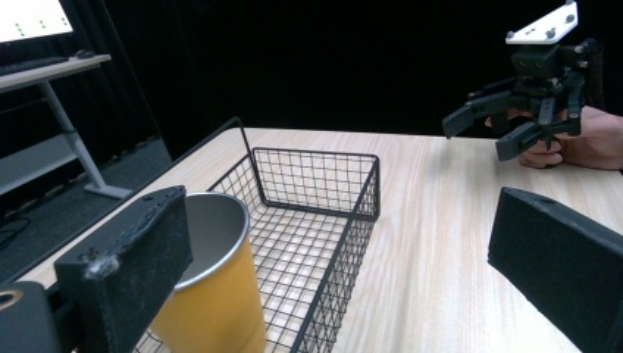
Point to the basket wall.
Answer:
[346, 249]

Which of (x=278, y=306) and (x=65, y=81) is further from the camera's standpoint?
(x=65, y=81)

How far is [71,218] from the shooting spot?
5.731ft

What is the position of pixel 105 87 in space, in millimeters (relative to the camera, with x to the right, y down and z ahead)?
(-1427, -616, 2187)

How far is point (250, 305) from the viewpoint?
7.72 inches

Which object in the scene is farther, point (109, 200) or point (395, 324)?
point (109, 200)

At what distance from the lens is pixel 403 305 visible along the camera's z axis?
0.257 meters

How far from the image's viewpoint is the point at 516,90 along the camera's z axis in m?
0.355

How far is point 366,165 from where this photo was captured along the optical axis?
0.455m

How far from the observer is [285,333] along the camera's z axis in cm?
24.8

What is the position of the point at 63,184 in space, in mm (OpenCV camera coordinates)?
(-1663, 53, 2123)

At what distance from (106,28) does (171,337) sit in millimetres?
2585

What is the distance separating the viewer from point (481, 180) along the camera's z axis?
0.385 meters

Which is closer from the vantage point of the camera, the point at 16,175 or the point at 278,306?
the point at 278,306

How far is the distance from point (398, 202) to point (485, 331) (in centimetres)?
16.6

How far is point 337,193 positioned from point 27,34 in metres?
1.919

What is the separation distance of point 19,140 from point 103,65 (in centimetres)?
74.4

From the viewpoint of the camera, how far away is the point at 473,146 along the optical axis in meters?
0.457
